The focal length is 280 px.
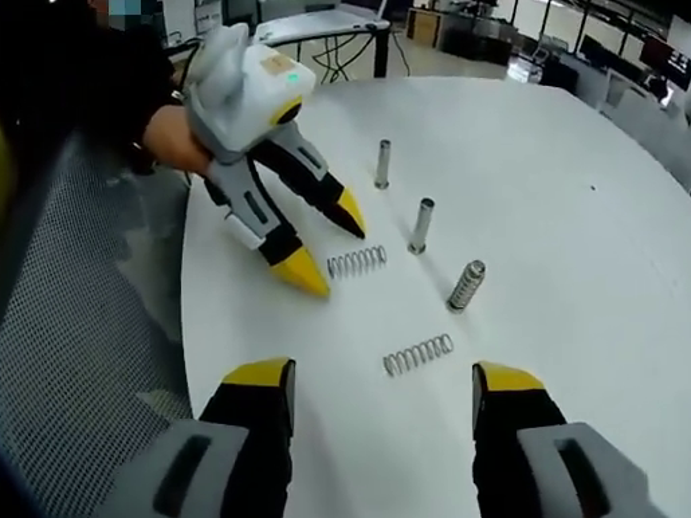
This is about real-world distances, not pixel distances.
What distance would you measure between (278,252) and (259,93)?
4.28 inches

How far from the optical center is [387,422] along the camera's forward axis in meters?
0.174

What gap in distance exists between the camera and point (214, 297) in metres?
0.240

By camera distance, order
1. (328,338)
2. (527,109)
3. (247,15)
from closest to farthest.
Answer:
(328,338), (527,109), (247,15)

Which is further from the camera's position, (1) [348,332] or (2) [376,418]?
(1) [348,332]

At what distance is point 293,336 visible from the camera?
0.712ft

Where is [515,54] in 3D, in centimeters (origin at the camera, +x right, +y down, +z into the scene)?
(301.0, -373.9, 347.5)

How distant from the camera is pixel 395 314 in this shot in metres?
0.224

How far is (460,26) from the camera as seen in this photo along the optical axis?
319.3 cm

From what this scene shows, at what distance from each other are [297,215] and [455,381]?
0.221 meters

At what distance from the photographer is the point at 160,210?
28.5cm

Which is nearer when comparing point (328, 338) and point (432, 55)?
point (328, 338)

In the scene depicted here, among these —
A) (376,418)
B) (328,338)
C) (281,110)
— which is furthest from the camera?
(328,338)

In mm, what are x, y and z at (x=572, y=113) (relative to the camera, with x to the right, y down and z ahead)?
(634, -410, 534)

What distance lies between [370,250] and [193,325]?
0.584ft

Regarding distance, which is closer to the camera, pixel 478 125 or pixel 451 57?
pixel 478 125

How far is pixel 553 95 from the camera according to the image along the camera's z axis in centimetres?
61.2

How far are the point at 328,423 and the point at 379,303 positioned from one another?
10.5 centimetres

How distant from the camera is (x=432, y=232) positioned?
27.6cm

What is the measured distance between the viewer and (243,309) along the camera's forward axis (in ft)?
0.763

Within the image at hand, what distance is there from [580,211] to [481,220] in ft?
0.581

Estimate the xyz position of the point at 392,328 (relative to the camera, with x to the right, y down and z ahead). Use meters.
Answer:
(0.036, 0.055, 0.218)

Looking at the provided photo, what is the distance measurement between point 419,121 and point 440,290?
0.322 metres
